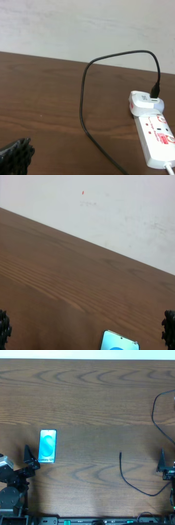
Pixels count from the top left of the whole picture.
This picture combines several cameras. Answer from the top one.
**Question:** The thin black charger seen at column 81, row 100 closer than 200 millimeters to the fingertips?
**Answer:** no

